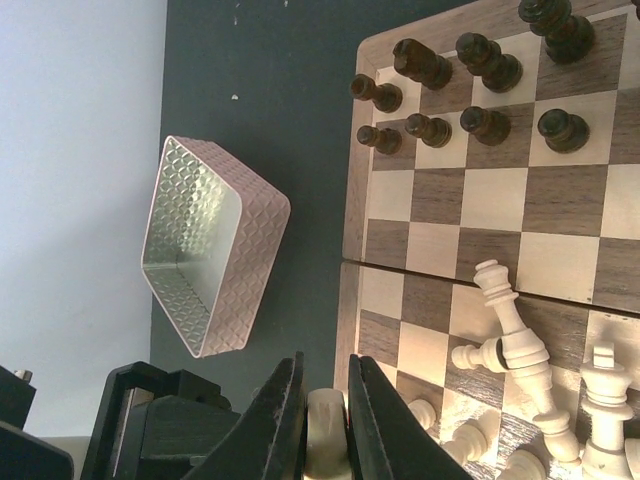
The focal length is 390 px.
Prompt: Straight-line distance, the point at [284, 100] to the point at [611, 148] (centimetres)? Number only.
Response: 25.7

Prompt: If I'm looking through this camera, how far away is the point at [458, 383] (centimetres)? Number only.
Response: 20.5

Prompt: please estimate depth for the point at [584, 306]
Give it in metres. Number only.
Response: 0.165

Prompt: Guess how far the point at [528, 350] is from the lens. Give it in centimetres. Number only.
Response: 16.6

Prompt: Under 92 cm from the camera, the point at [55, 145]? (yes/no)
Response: yes

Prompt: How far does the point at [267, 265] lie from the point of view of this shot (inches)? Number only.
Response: 14.0

